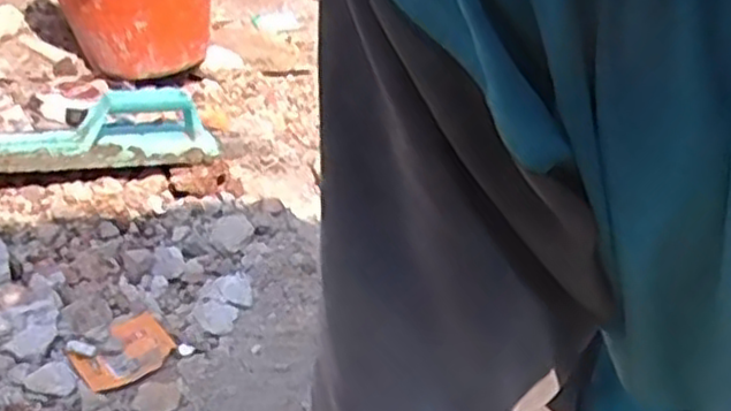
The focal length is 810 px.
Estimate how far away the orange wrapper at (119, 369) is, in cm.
68.8
